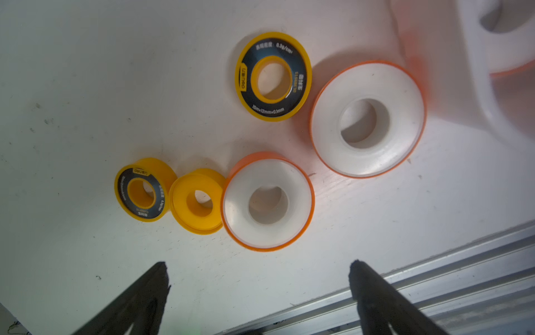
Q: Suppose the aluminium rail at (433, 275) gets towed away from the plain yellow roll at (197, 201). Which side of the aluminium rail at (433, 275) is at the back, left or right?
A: left
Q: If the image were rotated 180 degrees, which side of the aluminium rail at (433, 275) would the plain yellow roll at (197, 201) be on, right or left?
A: right
